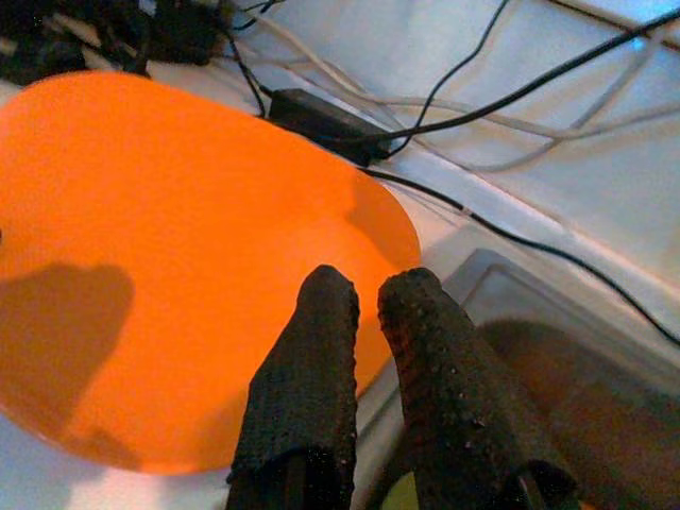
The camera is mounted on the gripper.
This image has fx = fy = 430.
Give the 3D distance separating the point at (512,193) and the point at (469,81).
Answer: About 12.1 centimeters
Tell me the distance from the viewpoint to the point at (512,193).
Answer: About 43.4 centimeters
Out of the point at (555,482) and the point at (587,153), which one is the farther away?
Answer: The point at (587,153)
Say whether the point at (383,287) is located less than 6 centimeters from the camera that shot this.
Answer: No
